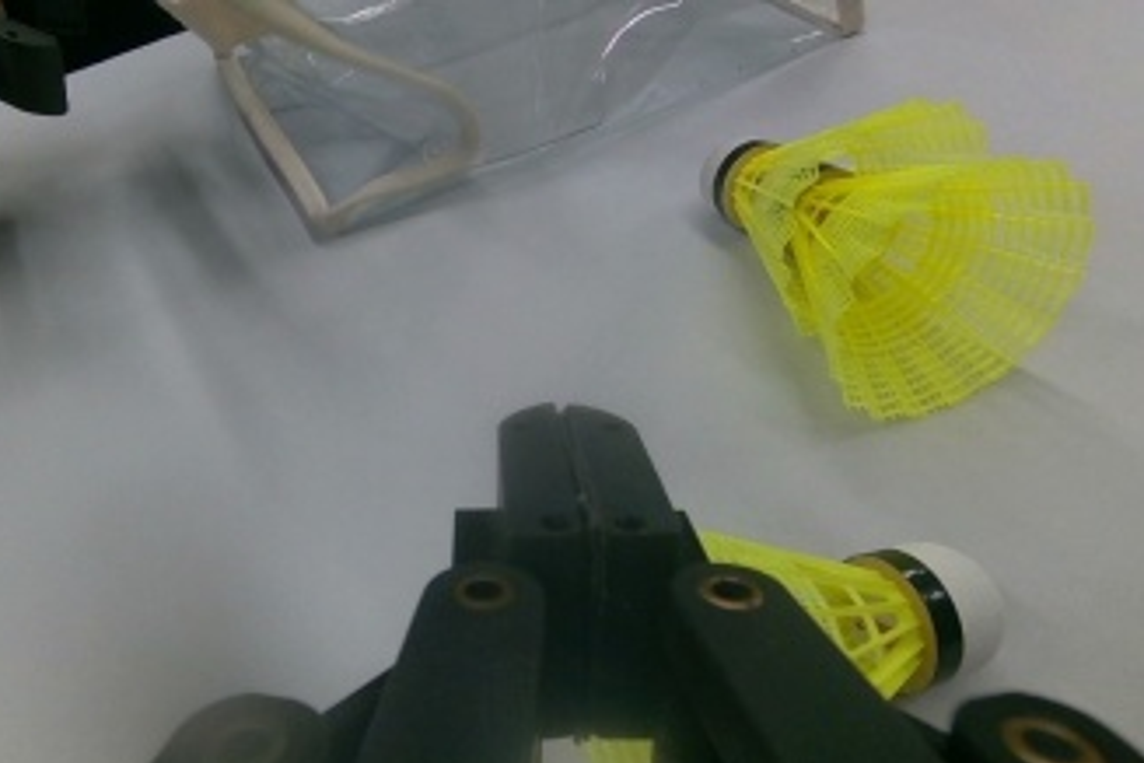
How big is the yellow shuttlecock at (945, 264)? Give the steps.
Real span ≈ 7.4 cm
Edge pixels: (853, 124), (1013, 366)
Span in the image = √((1013 − 853)² + (366 − 124)²) = 290 px
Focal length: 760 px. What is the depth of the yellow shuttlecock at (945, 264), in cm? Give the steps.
Depth = focal length × real span ÷ span in the image = 760 × 7.4 ÷ 290 = 19.4 cm
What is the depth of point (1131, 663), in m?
0.147
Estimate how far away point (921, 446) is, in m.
0.186
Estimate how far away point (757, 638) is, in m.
0.064
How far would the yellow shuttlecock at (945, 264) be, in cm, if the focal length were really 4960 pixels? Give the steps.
Depth = focal length × real span ÷ span in the image = 4960 × 7.4 ÷ 290 = 126.6 cm
